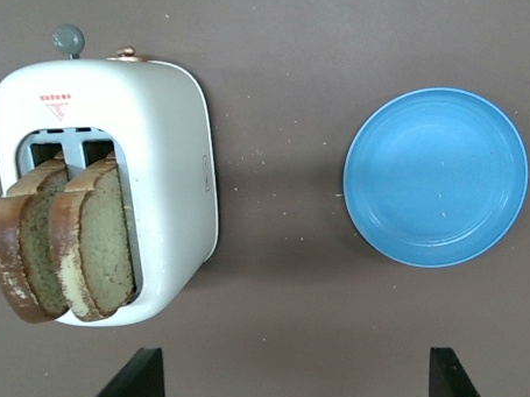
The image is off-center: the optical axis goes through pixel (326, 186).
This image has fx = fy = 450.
- From the spot where the gripper fingertips meet, where is the white toaster? I want three numbers in centimetres, along the camera axes x forward, y right, z up.
= (17.4, -13.4, 12.2)
- Tell me the coordinates of the bread slice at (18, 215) in the camera's frame of reference, where the axes are x forward, y right, z up, in centimetres.
= (29.3, -20.2, -1.9)
